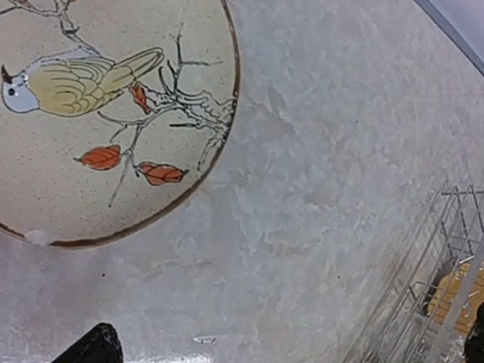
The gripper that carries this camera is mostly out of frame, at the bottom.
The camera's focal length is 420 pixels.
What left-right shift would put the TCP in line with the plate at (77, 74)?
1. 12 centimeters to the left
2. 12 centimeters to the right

1

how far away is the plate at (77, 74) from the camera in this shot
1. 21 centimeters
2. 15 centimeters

1

